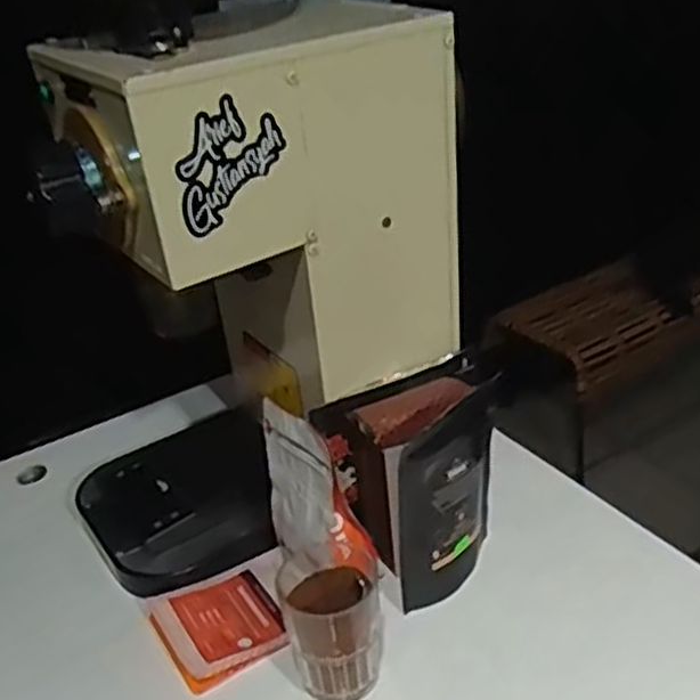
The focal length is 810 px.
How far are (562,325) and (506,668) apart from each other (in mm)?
1637

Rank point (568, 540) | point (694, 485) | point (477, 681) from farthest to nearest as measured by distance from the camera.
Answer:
point (694, 485) > point (568, 540) > point (477, 681)

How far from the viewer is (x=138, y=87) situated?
22.23 inches

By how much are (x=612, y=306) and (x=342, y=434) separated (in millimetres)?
1697

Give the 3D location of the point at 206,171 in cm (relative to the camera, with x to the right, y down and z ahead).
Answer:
(-10.6, -13.3, 62.1)

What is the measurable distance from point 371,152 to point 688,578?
0.524 meters

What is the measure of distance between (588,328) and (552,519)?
1.469 metres

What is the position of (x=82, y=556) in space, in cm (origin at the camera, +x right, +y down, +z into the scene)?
(-27.8, 21.6, 84.5)

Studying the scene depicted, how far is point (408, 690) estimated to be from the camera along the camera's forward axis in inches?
25.65

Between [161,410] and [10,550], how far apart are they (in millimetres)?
272

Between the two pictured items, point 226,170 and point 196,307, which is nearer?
point 226,170

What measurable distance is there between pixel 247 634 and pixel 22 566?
11.58 inches

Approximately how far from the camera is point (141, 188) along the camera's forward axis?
64.4cm

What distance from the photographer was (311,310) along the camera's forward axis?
744mm

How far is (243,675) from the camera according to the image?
0.684 meters

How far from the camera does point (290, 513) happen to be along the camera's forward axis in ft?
2.443

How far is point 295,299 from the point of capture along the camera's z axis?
0.750 meters

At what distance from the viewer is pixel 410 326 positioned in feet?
2.652

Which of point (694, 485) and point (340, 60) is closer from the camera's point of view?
point (340, 60)

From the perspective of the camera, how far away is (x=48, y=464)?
0.999 metres

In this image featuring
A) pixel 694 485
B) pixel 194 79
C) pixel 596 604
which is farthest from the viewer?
pixel 694 485

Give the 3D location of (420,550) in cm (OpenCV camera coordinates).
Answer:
(6.2, 17.6, 70.3)

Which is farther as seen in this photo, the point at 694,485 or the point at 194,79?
the point at 694,485
